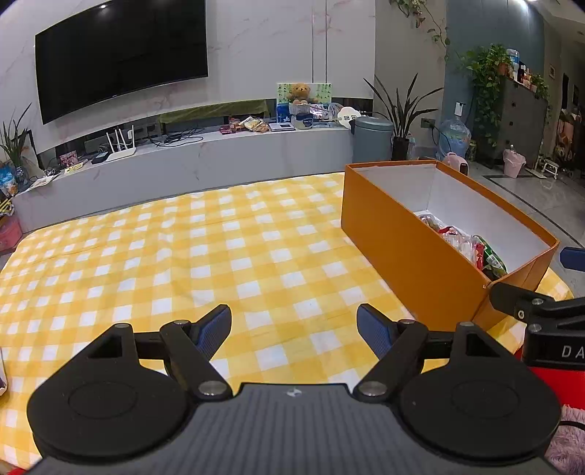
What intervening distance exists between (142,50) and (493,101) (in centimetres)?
274.1

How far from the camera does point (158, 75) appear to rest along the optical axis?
1222 mm

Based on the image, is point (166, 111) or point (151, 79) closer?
point (151, 79)

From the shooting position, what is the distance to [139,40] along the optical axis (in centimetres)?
104.4

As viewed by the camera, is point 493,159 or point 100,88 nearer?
point 100,88

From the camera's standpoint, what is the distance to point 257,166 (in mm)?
1586

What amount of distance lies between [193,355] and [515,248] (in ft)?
1.466

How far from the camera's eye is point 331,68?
1558 millimetres

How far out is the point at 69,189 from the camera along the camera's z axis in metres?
1.267

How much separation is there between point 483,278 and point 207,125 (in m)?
1.814

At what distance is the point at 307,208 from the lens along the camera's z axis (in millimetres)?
524

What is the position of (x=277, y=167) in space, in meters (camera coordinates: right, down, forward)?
(-0.095, -0.471, 1.627)

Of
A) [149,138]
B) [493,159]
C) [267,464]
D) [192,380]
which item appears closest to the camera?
[267,464]

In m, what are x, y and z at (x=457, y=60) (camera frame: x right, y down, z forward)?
(1.421, -1.595, 1.632)

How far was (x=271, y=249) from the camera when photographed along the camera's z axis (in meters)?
0.420

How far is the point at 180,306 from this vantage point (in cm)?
32.5

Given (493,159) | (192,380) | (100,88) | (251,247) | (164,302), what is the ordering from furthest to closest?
(493,159) → (100,88) → (251,247) → (164,302) → (192,380)

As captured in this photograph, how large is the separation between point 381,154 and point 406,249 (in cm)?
138.0

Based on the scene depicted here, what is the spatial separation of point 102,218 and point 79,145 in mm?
1463

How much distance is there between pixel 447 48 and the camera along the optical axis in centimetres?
155.6

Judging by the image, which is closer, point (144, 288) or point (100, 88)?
point (144, 288)

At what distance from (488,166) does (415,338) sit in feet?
9.203

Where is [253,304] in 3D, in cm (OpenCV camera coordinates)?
(-5.0, 7.4, 33.1)
